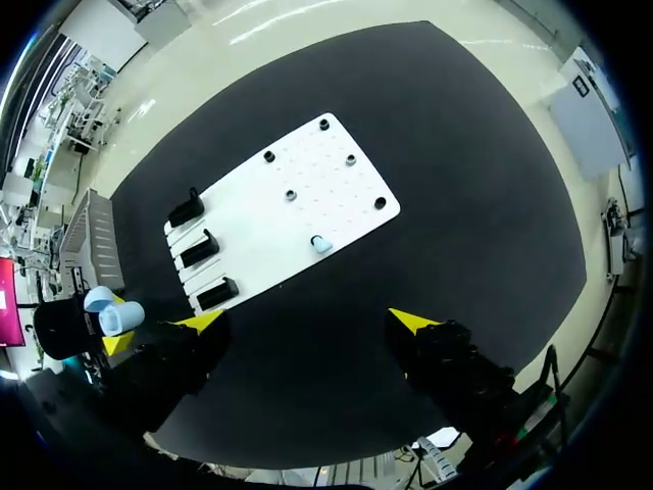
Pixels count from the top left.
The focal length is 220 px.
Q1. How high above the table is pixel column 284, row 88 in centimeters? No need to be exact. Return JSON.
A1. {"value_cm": 0}

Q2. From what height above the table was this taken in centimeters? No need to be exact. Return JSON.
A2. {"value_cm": 24}

